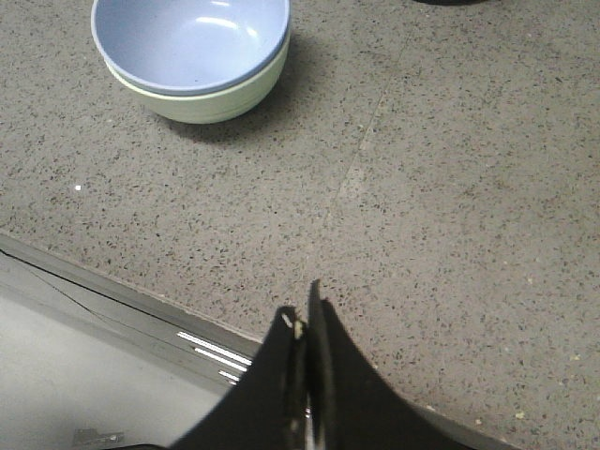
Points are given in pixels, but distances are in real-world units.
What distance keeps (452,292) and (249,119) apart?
19.4 cm

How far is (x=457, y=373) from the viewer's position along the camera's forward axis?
260 mm

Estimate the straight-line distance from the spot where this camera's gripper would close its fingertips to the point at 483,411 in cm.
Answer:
18.1

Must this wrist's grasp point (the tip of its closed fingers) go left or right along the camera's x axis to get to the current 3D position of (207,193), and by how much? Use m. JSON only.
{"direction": "left", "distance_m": 0.066}

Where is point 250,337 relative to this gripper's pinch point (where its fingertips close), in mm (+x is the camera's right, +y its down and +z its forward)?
(-30, 42, 159)

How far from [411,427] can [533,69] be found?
0.378m

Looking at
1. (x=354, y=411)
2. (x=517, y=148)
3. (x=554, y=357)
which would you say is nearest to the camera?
(x=354, y=411)

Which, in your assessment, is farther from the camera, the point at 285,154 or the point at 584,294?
the point at 285,154

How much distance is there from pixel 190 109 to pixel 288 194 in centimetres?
8.6

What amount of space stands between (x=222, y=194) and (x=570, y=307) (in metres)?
0.230

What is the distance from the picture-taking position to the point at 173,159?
1.122ft

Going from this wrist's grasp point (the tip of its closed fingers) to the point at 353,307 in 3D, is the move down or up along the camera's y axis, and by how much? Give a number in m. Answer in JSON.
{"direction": "down", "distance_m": 0.025}

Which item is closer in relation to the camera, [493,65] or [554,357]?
[554,357]

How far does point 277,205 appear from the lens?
31.9 centimetres

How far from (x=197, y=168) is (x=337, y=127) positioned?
0.359ft

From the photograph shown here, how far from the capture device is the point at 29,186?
1.104 feet

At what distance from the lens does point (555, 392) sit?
253mm

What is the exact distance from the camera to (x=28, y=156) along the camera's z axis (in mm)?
350

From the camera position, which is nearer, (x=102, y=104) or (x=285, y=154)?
(x=285, y=154)

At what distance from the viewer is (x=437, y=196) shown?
1.038ft

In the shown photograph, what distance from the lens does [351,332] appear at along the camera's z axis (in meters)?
0.274

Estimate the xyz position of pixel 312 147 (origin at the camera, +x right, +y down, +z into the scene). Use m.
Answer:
(0.012, -0.049, 0.342)

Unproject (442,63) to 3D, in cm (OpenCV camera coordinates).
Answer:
(11.9, -12.3, 37.7)

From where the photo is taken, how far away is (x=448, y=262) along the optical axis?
292 millimetres

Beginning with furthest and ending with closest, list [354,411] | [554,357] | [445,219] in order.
[445,219] > [554,357] > [354,411]

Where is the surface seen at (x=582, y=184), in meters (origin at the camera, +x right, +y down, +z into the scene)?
(0.193, -0.020, 0.315)

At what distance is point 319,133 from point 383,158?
0.053 m
